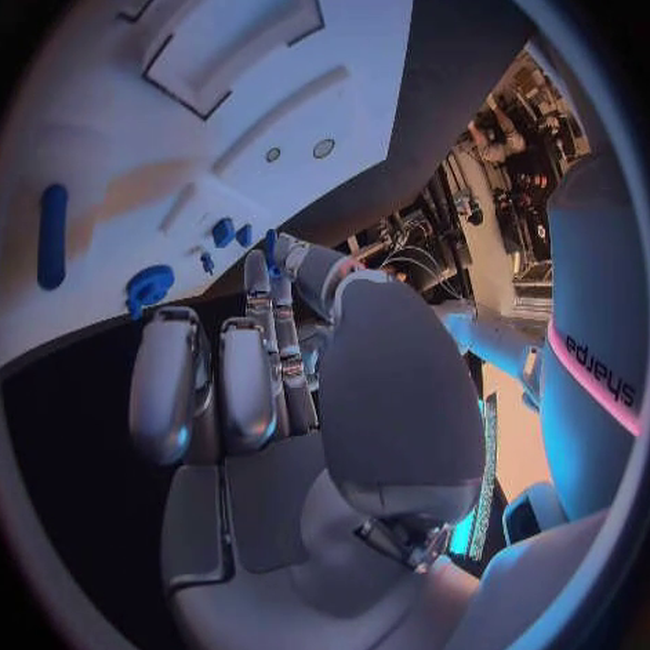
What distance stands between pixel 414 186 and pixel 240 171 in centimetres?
45.8

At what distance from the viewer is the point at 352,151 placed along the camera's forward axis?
174mm

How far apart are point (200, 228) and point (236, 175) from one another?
6.4cm

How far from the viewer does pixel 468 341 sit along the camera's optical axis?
433 millimetres

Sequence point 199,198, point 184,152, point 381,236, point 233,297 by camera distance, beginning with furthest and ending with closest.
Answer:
point 381,236
point 233,297
point 199,198
point 184,152

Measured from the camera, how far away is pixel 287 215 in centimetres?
25.2

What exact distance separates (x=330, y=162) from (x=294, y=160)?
5.1 centimetres

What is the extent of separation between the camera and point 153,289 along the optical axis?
0.162 m

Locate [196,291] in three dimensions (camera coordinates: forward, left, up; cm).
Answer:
(30.5, 24.7, 5.2)

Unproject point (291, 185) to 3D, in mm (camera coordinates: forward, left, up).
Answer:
(182, 36, 124)

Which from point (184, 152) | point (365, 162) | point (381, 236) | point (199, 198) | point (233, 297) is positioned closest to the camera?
point (184, 152)

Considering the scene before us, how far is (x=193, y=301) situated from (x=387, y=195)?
0.486m

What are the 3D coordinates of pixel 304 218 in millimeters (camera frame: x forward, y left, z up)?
(297, 35, 146)

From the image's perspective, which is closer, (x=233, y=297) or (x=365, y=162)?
(x=365, y=162)

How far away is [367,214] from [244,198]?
39.7 cm

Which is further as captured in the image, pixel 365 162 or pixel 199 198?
pixel 365 162

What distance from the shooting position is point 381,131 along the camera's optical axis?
16.1 cm

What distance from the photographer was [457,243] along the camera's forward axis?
52.0 centimetres

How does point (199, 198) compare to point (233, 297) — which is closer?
point (199, 198)

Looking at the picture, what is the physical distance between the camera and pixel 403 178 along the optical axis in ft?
1.072

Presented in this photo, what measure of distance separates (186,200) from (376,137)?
0.201m

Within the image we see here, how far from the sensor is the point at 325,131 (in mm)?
127

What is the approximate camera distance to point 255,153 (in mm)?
114
